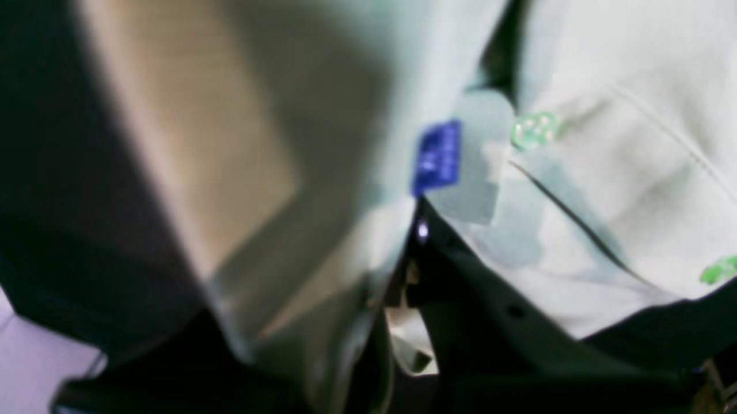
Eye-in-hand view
Prompt: So how far away from us is point column 11, row 197 in this picture?
Response: 18.7 cm

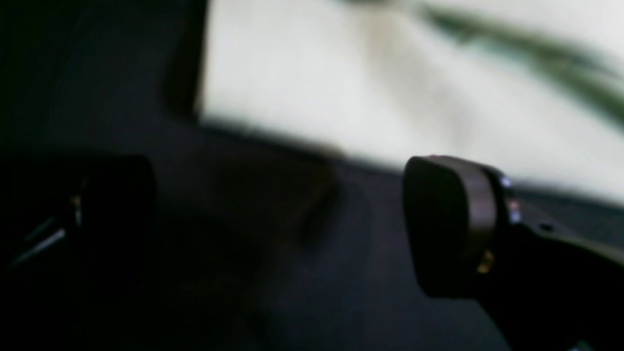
Prompt: So how far away from us is the T-shirt @ column 378, row 60 in this picture?
Response: 14.9 cm

